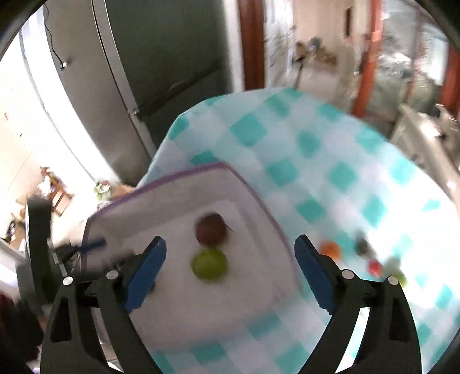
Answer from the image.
1. Estimate the width of the dark brown round fruit near (x=211, y=230): is it below 3 cm?
[1] Yes
[2] No
[2]
2. For the dark brown round fruit near (x=211, y=230) to reach the location of the green fruit near (x=210, y=265), what distances along the camera's left/right, up/down and forward/back are needed?
[1] left by 0.1 cm; down by 5.1 cm; back by 3.1 cm
[2] left by 0.1 cm; up by 5.1 cm; back by 3.1 cm
[1]
